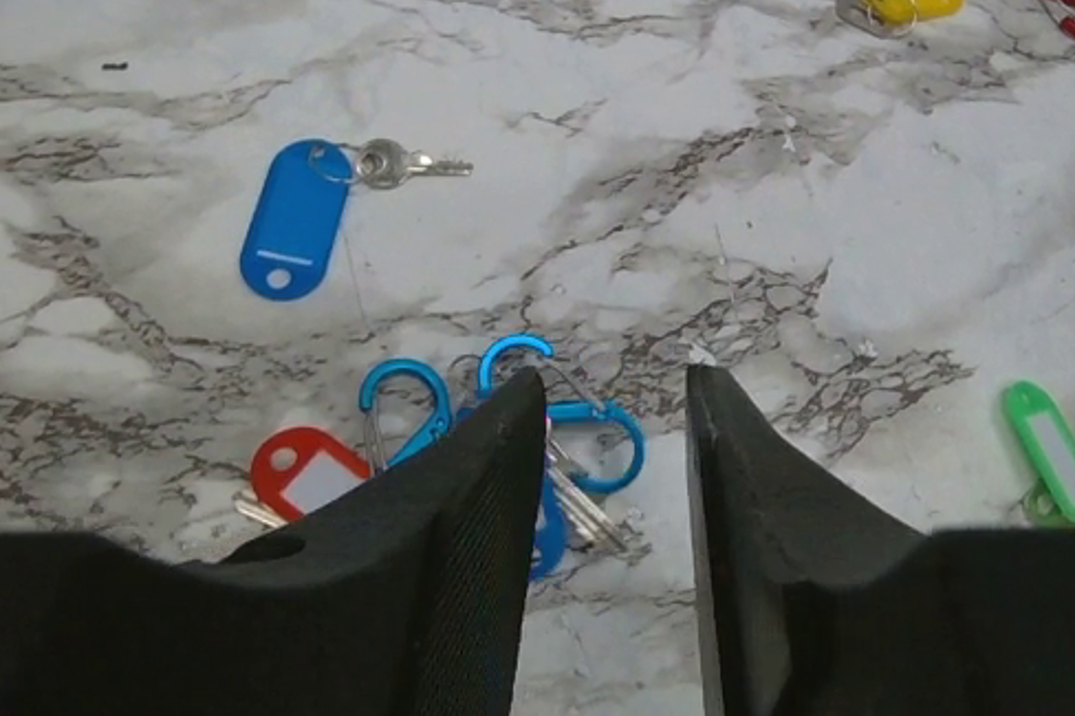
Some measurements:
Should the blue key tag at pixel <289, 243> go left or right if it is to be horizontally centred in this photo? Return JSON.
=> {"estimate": "right"}
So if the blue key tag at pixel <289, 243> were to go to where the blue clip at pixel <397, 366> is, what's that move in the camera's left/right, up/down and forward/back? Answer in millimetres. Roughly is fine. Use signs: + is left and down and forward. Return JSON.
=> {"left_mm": -31, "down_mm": 33, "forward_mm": -7}
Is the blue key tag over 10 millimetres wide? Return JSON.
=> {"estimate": true}
